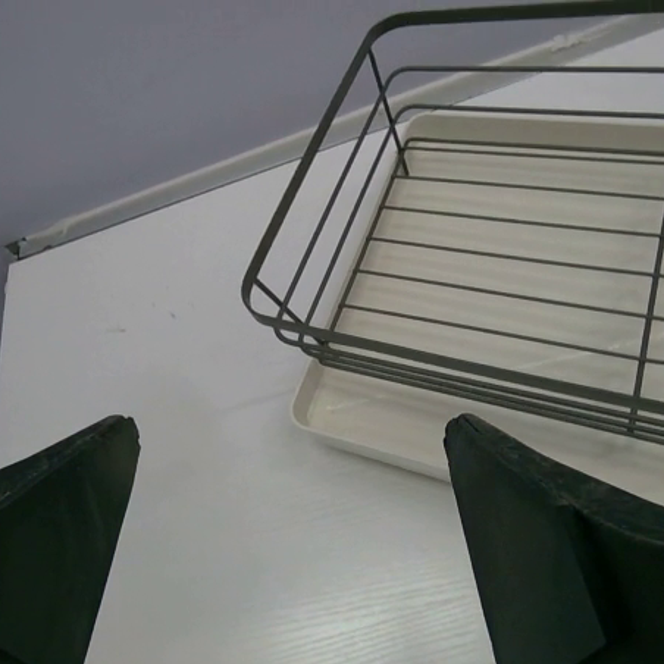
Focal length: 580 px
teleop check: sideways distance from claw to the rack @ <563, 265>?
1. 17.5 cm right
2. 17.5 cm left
1.
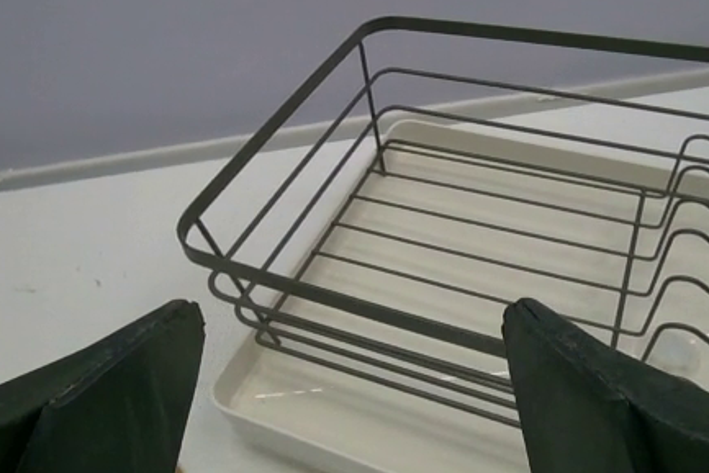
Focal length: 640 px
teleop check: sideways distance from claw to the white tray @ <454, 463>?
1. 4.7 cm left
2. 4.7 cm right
2.
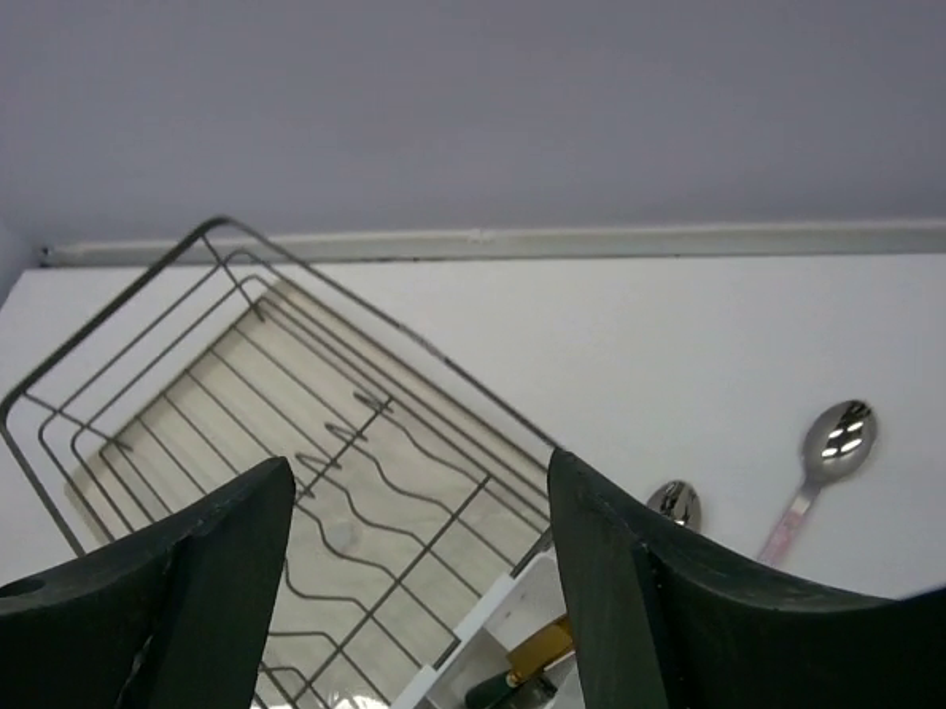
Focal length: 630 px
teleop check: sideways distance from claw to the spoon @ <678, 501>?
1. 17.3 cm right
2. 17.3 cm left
1.
